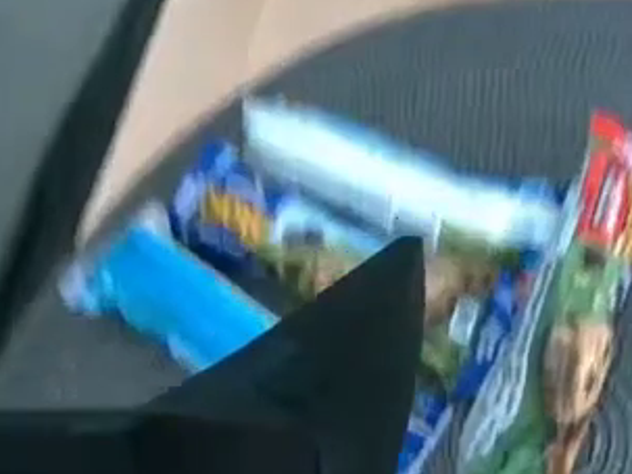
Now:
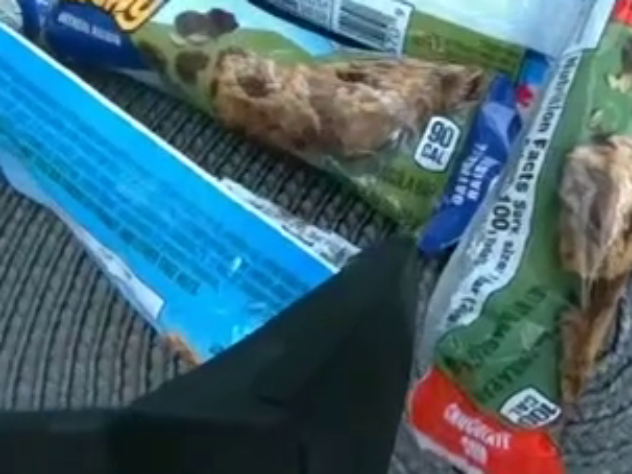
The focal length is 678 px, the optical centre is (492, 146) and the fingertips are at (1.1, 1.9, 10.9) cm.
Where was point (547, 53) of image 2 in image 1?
[535, 252]
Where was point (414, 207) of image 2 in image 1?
[449, 365]
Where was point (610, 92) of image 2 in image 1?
[575, 287]
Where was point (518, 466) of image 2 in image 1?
out of view
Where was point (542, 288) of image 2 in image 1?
[533, 426]
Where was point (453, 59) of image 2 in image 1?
[471, 259]
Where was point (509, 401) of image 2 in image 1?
out of view
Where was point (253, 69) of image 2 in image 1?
[336, 268]
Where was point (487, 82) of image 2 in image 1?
[494, 277]
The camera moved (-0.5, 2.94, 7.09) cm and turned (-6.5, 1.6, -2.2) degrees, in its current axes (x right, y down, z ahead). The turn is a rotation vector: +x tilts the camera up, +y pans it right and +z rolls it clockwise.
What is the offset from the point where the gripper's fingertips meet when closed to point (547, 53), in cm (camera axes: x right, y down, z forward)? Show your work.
Match in image 1: (535, 252)
Lens distortion: small
With the camera's turn undone = (535, 252) rotated by (6.5, -1.6, 2.2) degrees = (513, 175)
Parallax in y = 175 − 53 = 122 px
Pixels from centre = 175 − 146 = 29 px
Depth = (focal length × move down − pixels from centre × move ahead) ÷ parallax = (678 × 2.94 − 29 × 7.09) ÷ 122 = (1993.32 − 205.61) ÷ 122 = 1787.71 ÷ 122 = 14.7 cm
Right of the camera = (x − centre x) × depth ÷ focal length = (547 − 492) × 14.7 ÷ 678 = 1.2 cm
Down from the camera = (y − centre y) × depth ÷ focal length = (53 − 146) × 14.7 ÷ 678 = -2.0 cm
Offset = (right, down, depth) − fingertips = (1.2, -2.0, 14.7) − (1.1, 1.9, 10.9) = (0.1, -3.9, 3.8) cm
Between the fingers? no
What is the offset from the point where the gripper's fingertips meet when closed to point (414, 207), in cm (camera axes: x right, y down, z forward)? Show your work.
Match in image 1: (449, 365)
Lens distortion: small
With the camera's turn undone = (449, 365) rotated by (6.5, -1.6, 2.2) degrees = (425, 281)
Parallax in y = 281 − 207 = 74 px
Pixels from centre = 281 − 146 = 135 px
Depth = (focal length × move down − pixels from centre × move ahead) ÷ parallax = (678 × 2.94 − 135 × 7.09) ÷ 74 = (1993.32 − 957.15) ÷ 74 = 1036.17 ÷ 74 = 14.0 cm
Right of the camera = (x − centre x) × depth ÷ focal length = (414 − 492) × 14.0 ÷ 678 = -1.6 cm
Down from the camera = (y − centre y) × depth ÷ focal length = (207 − 146) × 14.0 ÷ 678 = 1.3 cm
Offset = (right, down, depth) − fingertips = (-1.6, 1.3, 14.0) − (1.1, 1.9, 10.9) = (-2.7, -0.6, 3.1) cm
Between the fingers? no
